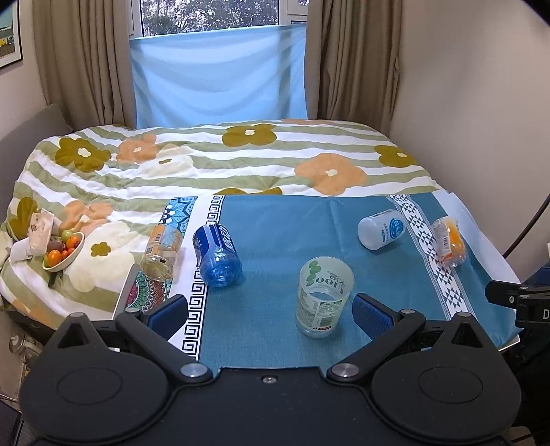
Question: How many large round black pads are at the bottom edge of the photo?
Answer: Two

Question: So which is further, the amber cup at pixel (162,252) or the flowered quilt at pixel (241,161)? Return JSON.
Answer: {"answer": "flowered quilt"}

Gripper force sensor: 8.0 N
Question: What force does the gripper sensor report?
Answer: 8.0 N

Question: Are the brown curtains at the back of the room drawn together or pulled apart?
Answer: Pulled apart

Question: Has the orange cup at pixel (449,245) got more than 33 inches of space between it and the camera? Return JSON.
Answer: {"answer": false}

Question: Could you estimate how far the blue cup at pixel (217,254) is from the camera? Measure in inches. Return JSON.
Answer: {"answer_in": 14.6}

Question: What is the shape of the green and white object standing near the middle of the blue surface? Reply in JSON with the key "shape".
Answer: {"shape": "cylinder"}

